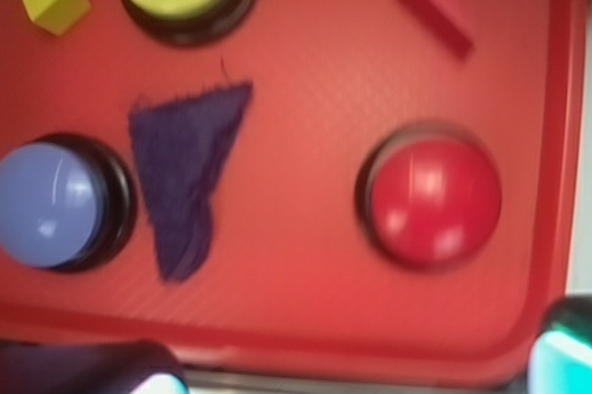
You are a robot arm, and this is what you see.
Jaw opening for the red button? Use a full sentence. The physical width of the red button comes out to 2.9 in.
I need the actual distance from the block seen at 54,2 to the red button seen at 434,196, not the on-screen one. Use a full sentence. The Euclidean distance from the block seen at 54,2 to the red button seen at 434,196 measures 9.9 in.
